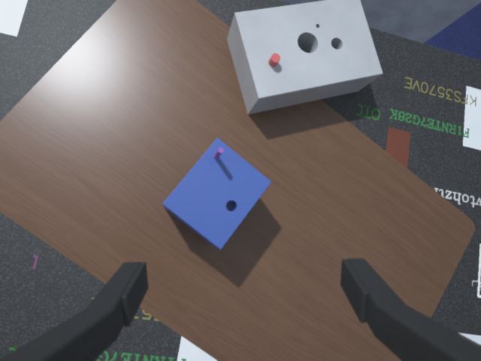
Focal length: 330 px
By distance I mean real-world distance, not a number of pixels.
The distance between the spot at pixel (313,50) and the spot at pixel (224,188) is 0.194 meters.
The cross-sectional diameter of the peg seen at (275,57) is 0.010 meters.
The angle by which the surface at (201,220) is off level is 0 degrees.
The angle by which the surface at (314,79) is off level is 0 degrees.
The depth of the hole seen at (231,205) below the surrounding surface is 0.014 meters.
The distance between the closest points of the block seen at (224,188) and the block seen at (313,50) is 0.066 meters.
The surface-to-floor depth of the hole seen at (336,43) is 0.014 meters.
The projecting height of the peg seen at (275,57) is 0.011 meters.
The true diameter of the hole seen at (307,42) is 0.024 meters.
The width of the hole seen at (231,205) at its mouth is 0.010 meters.
